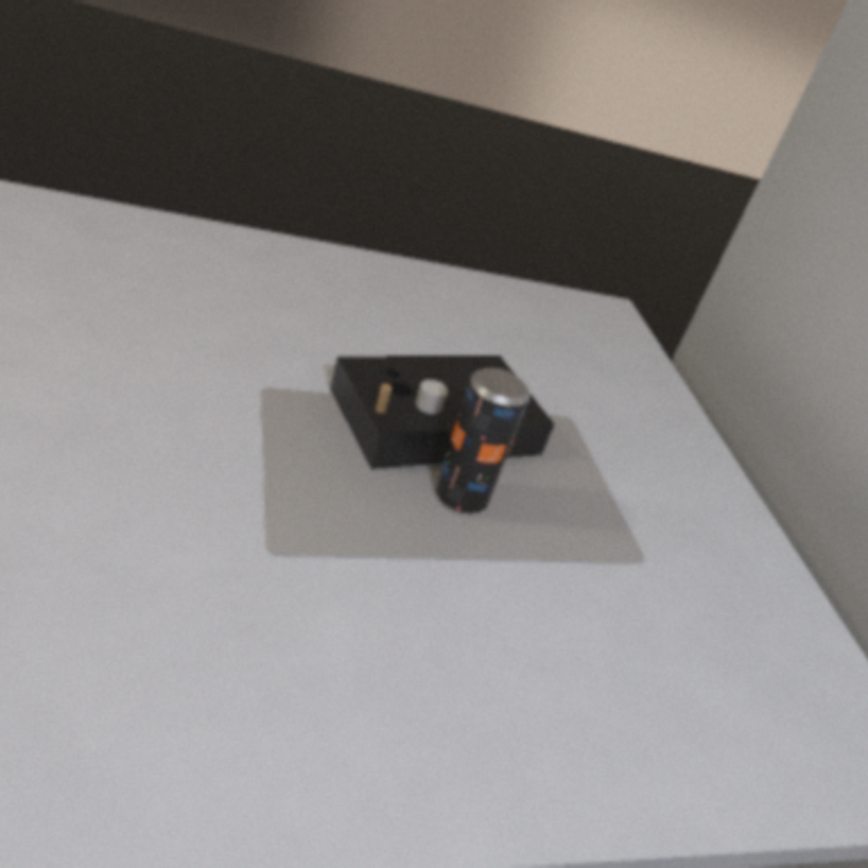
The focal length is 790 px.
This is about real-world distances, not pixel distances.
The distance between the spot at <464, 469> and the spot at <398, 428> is 3.2 inches.
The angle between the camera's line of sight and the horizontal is 35°.
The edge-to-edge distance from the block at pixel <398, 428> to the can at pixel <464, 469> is 0.9 inches.
